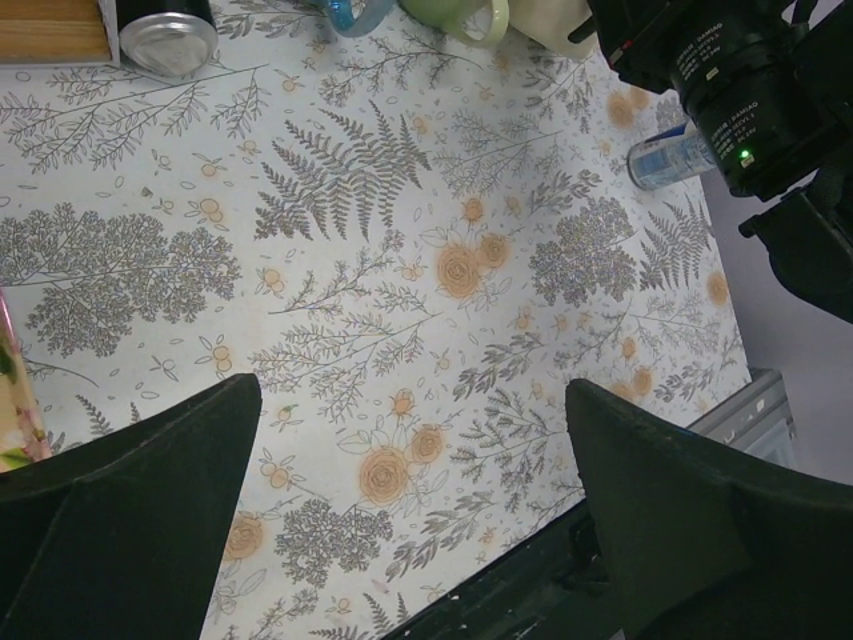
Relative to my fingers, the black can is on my left.
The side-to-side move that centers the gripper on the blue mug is 5 cm to the left.
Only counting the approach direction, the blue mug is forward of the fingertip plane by 31 cm.
